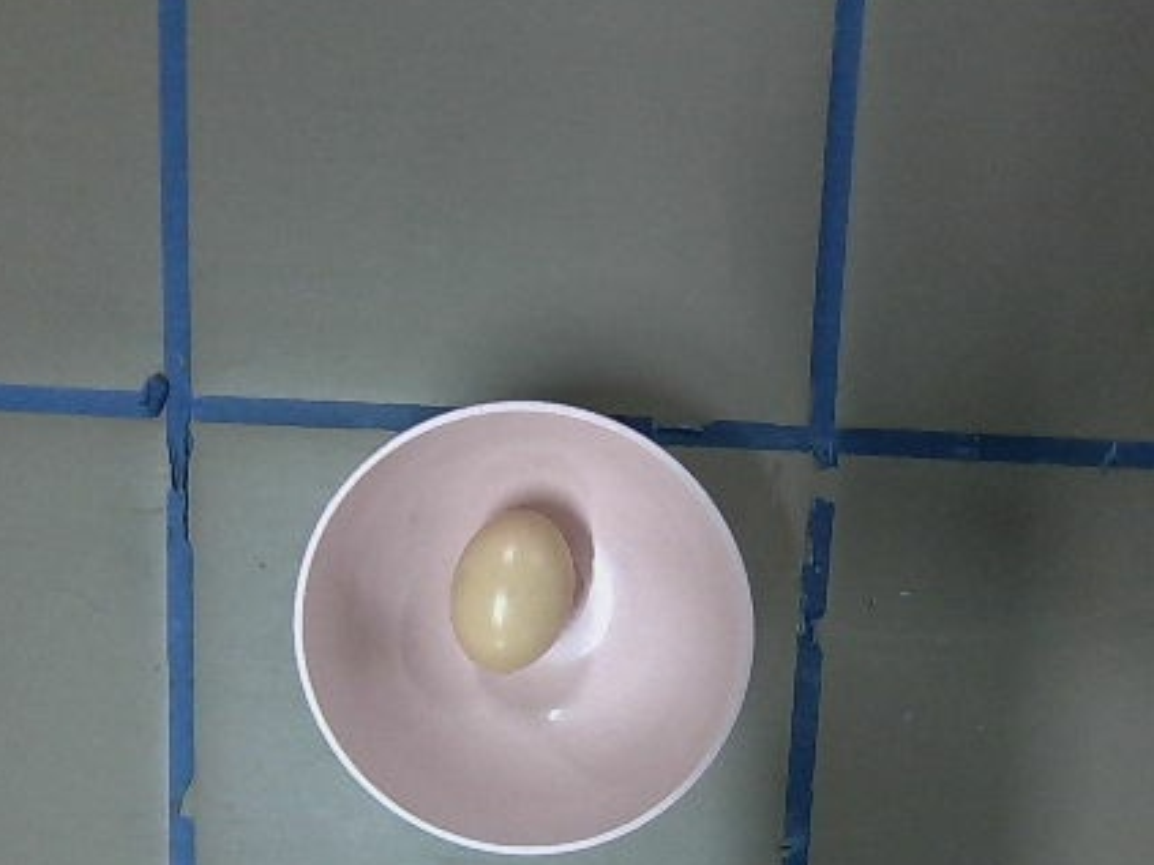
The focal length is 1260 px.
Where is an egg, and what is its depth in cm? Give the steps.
Pixel: (511, 590)
Edge pixels: (462, 642), (566, 538)
Span in the image = sqrt((566 - 462)^2 + (642 - 538)^2) = 147 px
Actual span: about 5.1 cm
Depth = focal length * actual span / span in the image = 1260 * 5.1 / 147 = 43.7 cm
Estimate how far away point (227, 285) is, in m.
0.456
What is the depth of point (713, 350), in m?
0.456
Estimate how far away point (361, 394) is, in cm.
46.2
